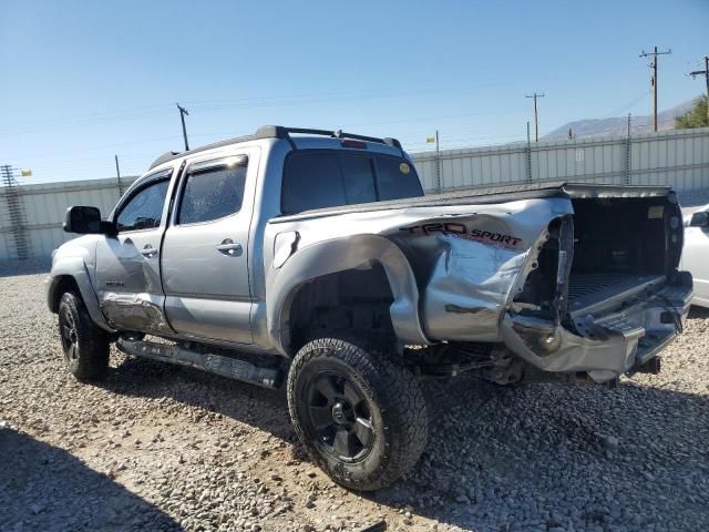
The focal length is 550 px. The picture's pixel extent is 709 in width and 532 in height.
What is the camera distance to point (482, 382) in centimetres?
443

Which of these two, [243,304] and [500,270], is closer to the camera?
[500,270]

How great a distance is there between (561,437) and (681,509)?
862mm

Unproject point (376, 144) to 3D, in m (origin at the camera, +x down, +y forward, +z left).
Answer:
(-0.99, 4.47, -0.18)

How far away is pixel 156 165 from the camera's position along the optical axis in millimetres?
4766

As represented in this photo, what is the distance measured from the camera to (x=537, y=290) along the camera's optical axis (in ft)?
8.39

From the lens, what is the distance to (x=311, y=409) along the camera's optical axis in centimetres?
317

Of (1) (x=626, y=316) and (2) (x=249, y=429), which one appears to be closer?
(1) (x=626, y=316)

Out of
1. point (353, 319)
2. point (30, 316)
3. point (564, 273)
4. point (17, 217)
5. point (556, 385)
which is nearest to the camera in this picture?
point (564, 273)

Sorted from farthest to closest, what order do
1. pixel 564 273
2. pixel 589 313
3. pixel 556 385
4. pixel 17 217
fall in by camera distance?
pixel 17 217
pixel 556 385
pixel 589 313
pixel 564 273

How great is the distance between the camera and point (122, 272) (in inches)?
183

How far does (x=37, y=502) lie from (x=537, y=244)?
3.15m

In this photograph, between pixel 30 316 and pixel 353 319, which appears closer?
pixel 353 319

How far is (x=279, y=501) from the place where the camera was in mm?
3025

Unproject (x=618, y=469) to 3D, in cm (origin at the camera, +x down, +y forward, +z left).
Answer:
(117, 315, -152)

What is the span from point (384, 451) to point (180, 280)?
2061 mm

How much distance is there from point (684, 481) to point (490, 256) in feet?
5.88

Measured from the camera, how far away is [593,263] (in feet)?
13.2

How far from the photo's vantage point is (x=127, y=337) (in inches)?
204

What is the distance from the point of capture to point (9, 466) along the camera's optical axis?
3707mm

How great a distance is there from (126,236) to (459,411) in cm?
307

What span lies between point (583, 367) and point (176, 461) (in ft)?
8.45

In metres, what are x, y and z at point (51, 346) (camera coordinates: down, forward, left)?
(1.02, 6.98, 3.87)
